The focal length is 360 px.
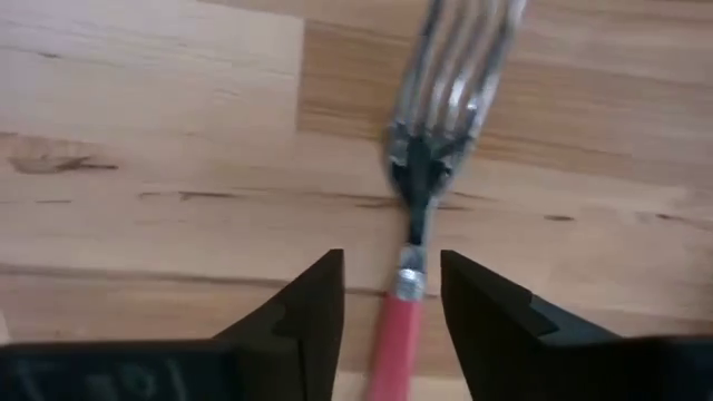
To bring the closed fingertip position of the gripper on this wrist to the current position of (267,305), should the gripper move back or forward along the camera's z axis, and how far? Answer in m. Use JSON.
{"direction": "back", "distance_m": 0.039}

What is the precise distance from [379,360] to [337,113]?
101 millimetres

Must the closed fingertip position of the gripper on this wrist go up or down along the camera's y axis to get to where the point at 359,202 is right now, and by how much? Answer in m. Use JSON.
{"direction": "up", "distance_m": 0.018}

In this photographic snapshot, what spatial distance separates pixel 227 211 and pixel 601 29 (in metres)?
0.127

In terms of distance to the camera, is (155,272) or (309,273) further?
(155,272)

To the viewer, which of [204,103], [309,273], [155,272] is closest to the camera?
[309,273]

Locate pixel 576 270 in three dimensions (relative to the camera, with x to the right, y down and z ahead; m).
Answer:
(0.080, 0.026, 0.135)

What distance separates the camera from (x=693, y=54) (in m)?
0.106

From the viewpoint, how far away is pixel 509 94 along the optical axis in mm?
109

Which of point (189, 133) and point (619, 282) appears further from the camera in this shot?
point (619, 282)

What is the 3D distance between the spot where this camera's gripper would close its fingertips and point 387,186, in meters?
0.026

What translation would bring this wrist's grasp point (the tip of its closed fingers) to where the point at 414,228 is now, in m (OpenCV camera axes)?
(0.007, -0.009, 0.016)

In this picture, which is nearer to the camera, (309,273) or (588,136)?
(309,273)

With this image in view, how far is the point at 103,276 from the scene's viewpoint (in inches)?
5.18

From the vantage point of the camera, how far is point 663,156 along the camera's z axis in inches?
4.65

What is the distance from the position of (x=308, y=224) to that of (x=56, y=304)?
103mm

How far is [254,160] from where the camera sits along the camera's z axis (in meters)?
0.116

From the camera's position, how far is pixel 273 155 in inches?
4.52

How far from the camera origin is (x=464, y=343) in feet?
0.285

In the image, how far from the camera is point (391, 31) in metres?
0.101

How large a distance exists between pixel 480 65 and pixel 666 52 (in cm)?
5.5

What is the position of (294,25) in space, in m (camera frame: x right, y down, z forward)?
(-0.019, -0.049, 0.100)

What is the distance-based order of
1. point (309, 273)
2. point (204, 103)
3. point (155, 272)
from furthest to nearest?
1. point (155, 272)
2. point (204, 103)
3. point (309, 273)

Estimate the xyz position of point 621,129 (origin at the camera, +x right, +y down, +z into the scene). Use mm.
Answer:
(82, -23, 114)

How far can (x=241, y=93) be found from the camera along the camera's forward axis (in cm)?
10.7

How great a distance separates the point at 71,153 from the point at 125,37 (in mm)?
42

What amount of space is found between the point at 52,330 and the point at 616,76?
0.220 meters
